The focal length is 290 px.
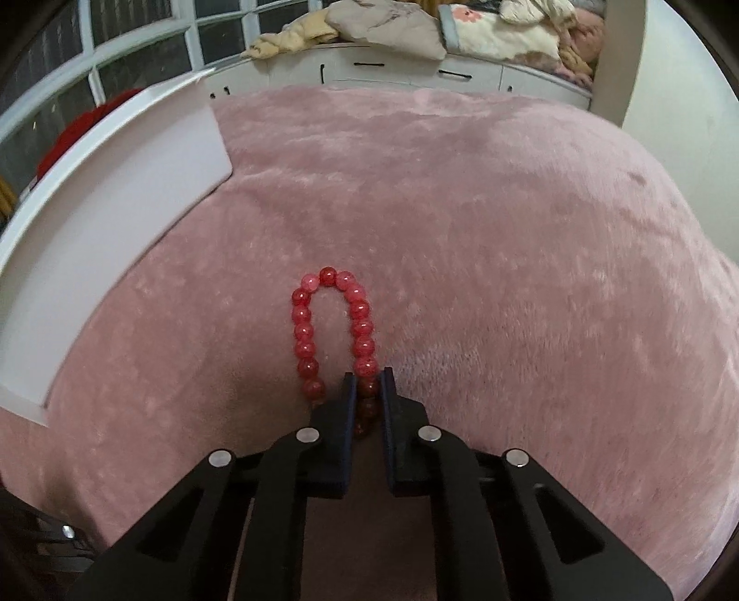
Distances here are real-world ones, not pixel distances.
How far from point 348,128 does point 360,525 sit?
265 mm

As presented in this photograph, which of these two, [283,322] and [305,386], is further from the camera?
[283,322]

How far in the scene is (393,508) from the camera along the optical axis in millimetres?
86

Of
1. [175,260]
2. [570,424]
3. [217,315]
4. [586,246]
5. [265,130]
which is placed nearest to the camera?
[570,424]

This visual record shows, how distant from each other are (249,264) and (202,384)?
73mm

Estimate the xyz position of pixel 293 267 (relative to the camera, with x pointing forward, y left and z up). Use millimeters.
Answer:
(153, 42, 22)

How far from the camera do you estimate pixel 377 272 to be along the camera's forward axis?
14.2 cm

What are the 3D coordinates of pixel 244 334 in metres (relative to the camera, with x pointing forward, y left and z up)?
(0.134, 0.064, -0.013)

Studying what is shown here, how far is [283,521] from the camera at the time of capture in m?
0.05

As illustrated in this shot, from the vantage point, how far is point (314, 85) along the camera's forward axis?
27.0 cm

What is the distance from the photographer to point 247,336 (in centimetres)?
13.3

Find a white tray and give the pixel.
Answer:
(116, 208)

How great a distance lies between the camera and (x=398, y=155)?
0.18 meters

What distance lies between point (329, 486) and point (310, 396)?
2.17 inches

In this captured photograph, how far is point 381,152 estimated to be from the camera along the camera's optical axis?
18.4cm

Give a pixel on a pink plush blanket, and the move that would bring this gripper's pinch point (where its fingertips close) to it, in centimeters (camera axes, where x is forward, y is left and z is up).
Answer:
[508,231], offset (-0.7, -6.6, 7.3)

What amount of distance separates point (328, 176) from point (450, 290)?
0.381 feet

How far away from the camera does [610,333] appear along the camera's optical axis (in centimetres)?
8.1

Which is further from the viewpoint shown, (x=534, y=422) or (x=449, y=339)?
(x=449, y=339)

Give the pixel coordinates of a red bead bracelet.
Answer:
[333,319]
